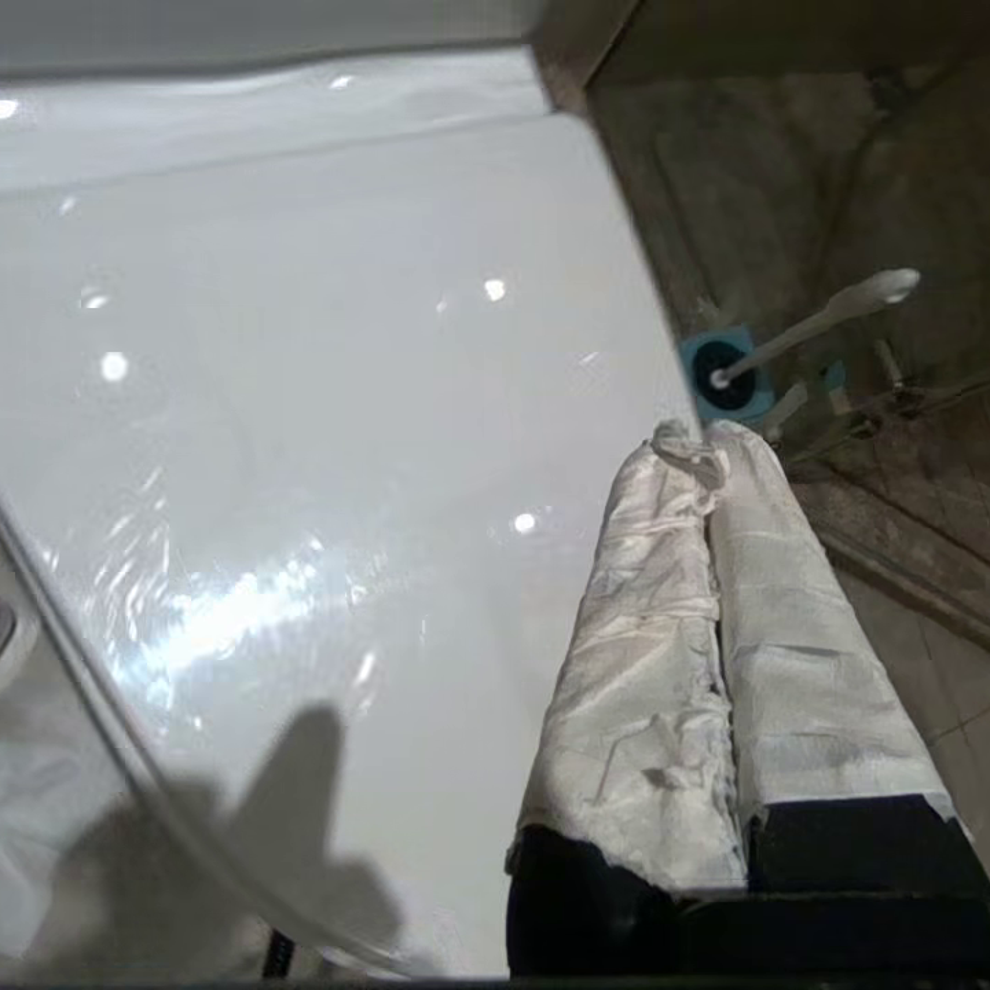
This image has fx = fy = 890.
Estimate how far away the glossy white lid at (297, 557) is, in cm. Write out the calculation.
True span: about 35.0 cm
Opposite edges: (78, 640), (689, 409)
Apparent span = sqrt((689 - 78)^2 + (640 - 409)^2) = 653 px
Depth = focal length * true span / apparent span = 890 * 35.0 / 653 = 47.7 cm
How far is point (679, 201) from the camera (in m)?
1.091
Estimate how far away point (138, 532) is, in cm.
43.0
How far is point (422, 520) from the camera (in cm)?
48.0
